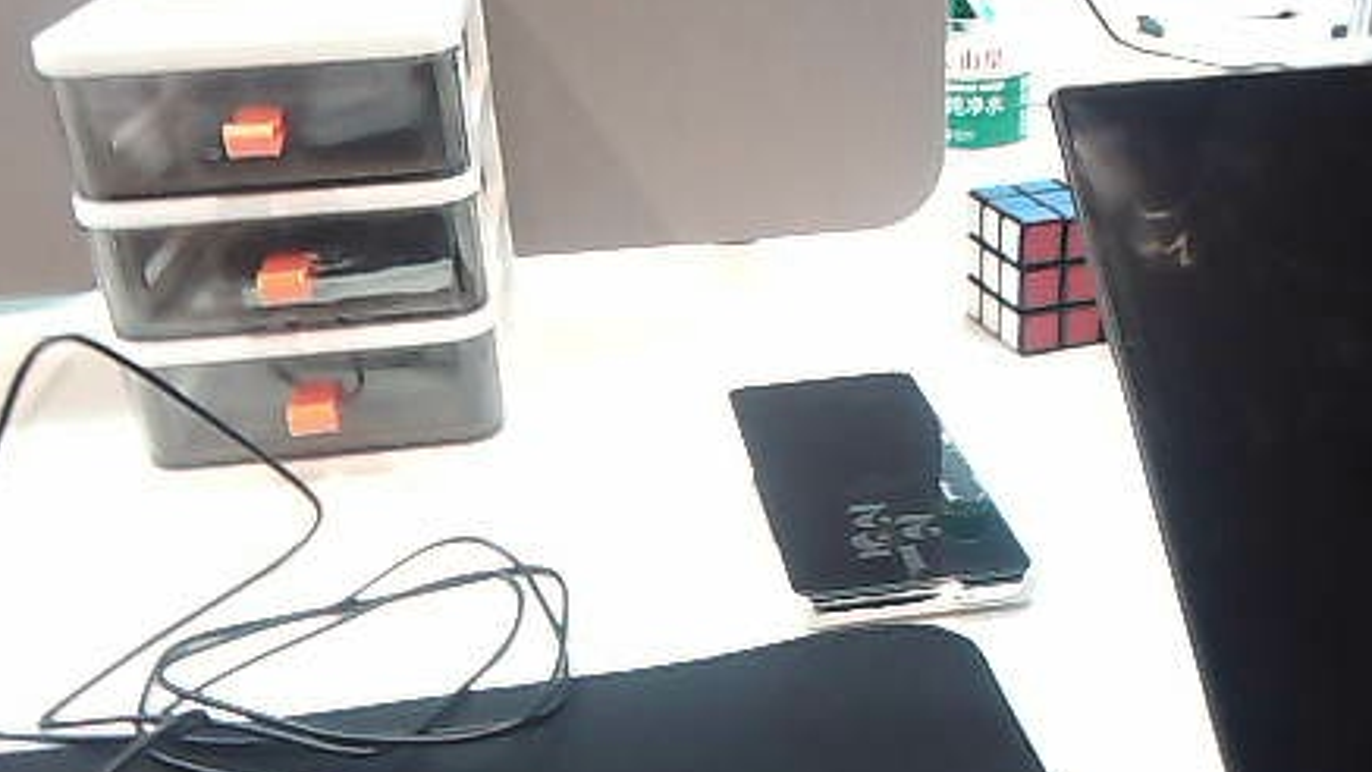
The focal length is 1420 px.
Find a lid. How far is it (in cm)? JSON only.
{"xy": [378, 4], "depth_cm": 49.9}
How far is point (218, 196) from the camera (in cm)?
47.4
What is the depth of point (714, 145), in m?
0.66
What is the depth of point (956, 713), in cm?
37.2
